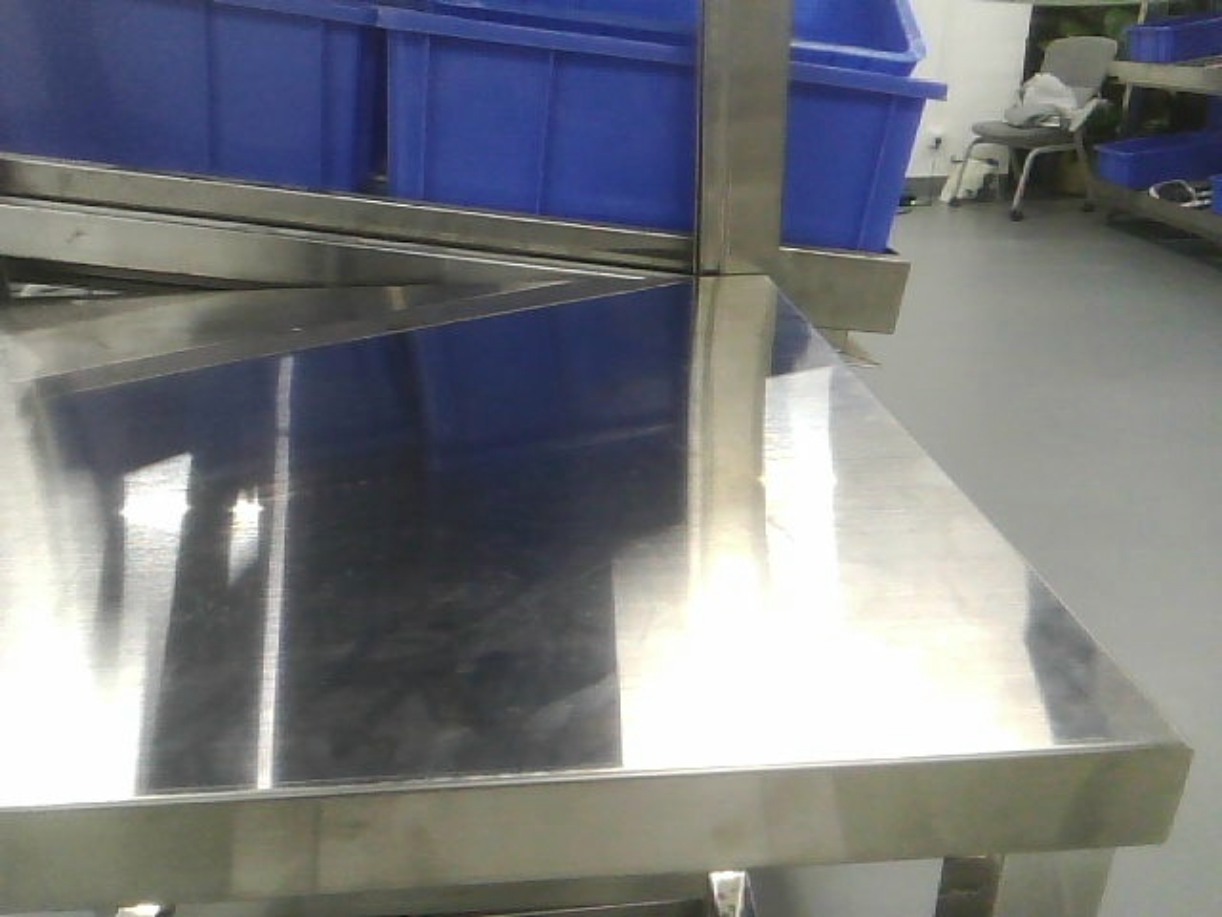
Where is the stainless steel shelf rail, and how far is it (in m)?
(113, 249), 0.736 m
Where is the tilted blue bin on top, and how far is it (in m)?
(881, 37), 0.872 m
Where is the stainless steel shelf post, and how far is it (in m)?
(745, 46), 0.706 m
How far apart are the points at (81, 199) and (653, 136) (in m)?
0.469
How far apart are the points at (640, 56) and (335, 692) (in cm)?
63.6
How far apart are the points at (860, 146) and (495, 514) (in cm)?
58.6
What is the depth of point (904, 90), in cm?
79.3
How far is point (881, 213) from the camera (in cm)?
84.8
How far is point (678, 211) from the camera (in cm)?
82.9
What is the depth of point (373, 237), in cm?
78.5
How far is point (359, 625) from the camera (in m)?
0.326
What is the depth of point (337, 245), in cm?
77.1
